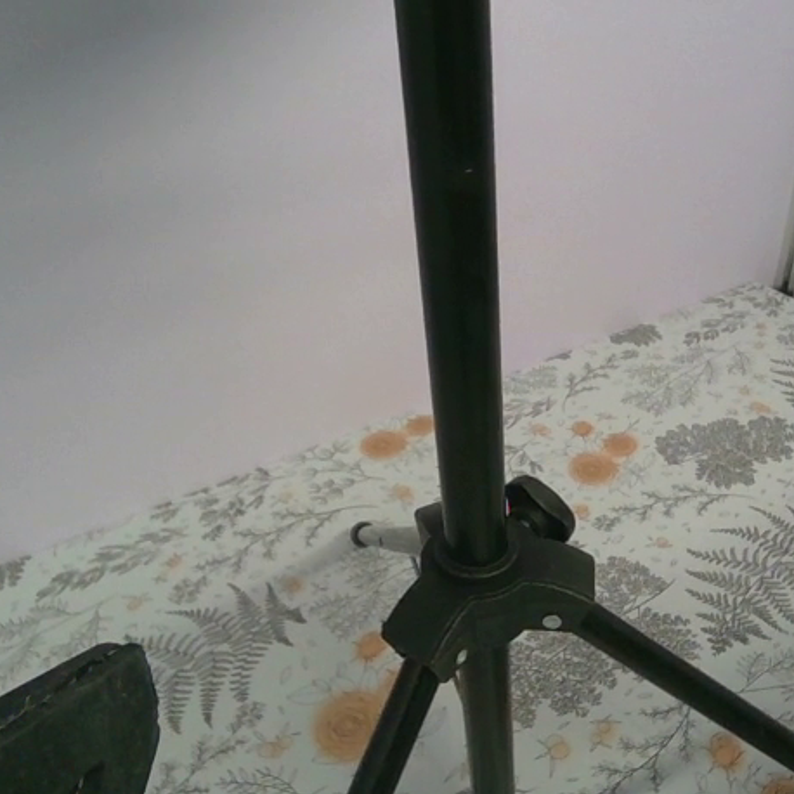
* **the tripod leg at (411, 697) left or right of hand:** Left.
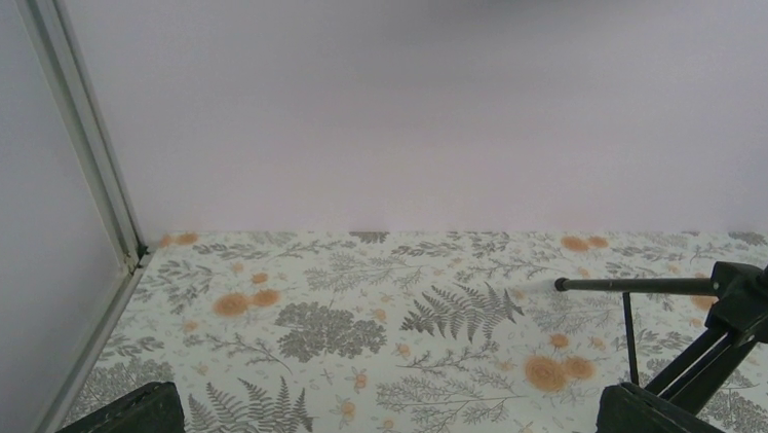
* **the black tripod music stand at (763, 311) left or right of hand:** Right.
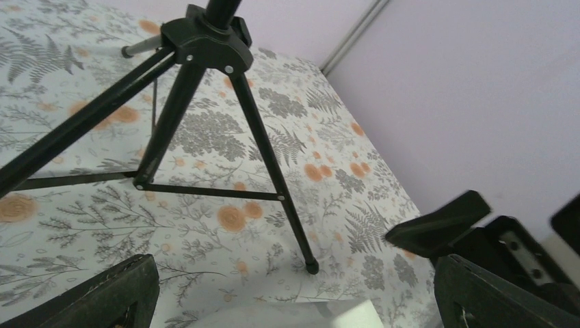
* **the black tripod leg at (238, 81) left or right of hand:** Left.
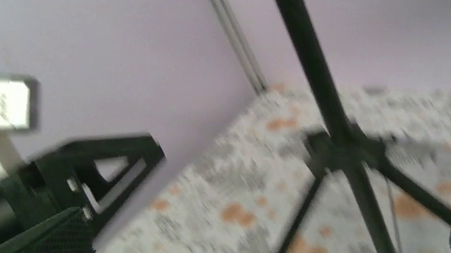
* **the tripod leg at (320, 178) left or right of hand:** Right.
